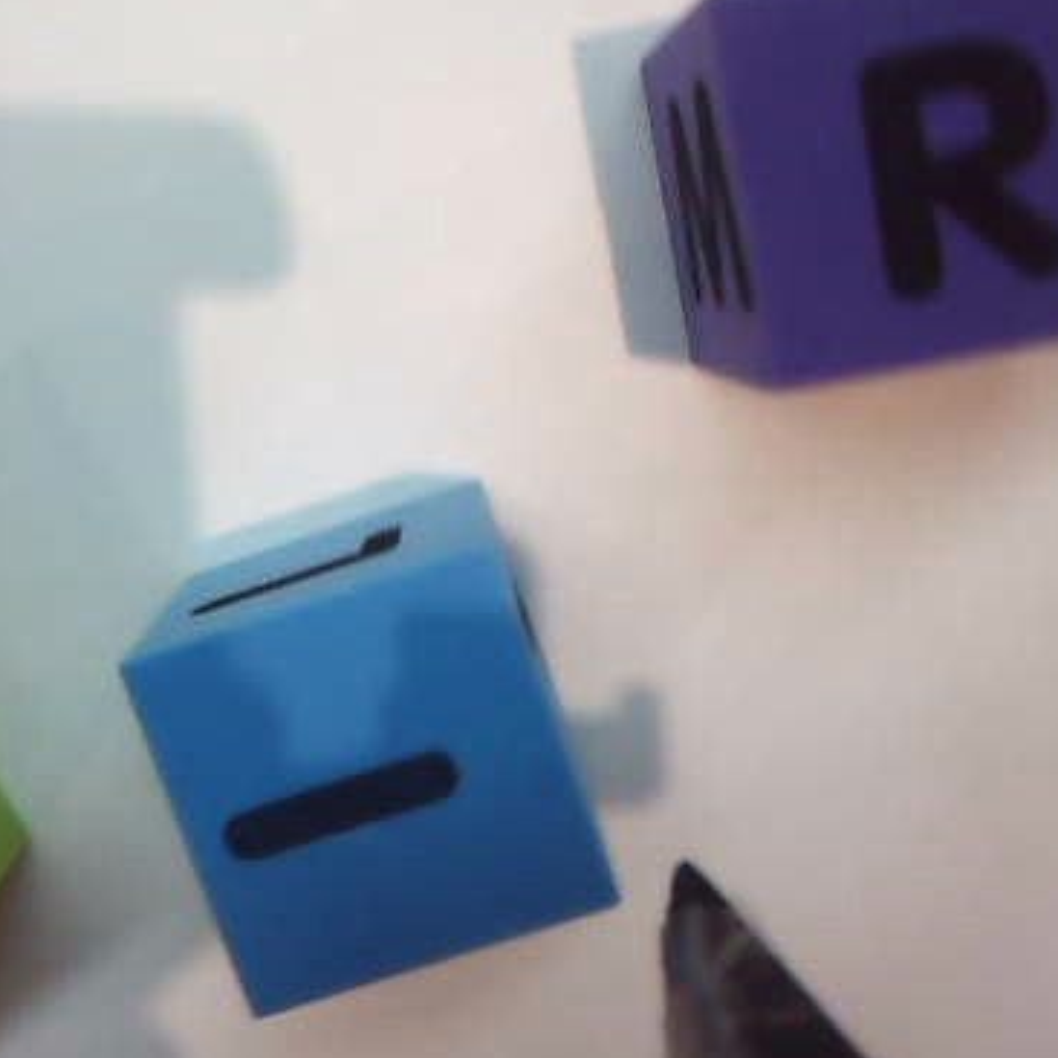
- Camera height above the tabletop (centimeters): 21.0
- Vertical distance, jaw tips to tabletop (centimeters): 12.0
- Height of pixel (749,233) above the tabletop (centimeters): 5.0
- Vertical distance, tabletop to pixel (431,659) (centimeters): 5.1
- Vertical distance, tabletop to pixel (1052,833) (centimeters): 0.0
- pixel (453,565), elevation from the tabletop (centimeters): 5.0
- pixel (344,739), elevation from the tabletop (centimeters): 5.1
